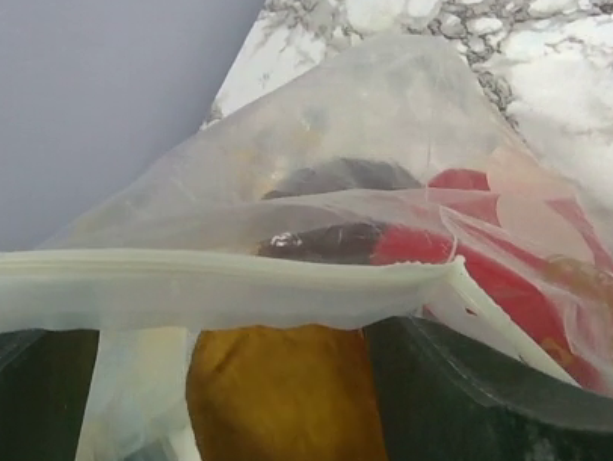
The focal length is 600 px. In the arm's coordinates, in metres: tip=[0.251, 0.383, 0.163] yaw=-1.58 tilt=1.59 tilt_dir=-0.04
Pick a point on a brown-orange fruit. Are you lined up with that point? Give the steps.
Brown-orange fruit: pixel (267, 416)
Spot straight below the gripper: (547, 436)
Offset right in the picture ≈ -0.007 m
Offset up in the picture ≈ -0.024 m, ignoring height (the point only appears above the landing spot because of the viewpoint)
Picture right, in the arm's axes = (cos(yaw), sin(yaw)) = (cos(-1.58), sin(-1.58)) = (-0.009, -1.000)
Picture up, in the arm's axes = (-sin(yaw), cos(yaw)) = (1.000, -0.009)
Move = offset right * picture right + offset up * picture up = -0.007 * (-0.009, -1.000) + (-0.024) * (1.000, -0.009) = (-0.024, 0.007) m
Goal = tip + move = (0.251, 0.383) + (-0.024, 0.007) = (0.227, 0.390) m
Length of the move = sqrt((-0.024)^2 + 0.007^2) = 0.025 m
Lined up (within 0.02 m)? 0.025 >= 0.02, so no
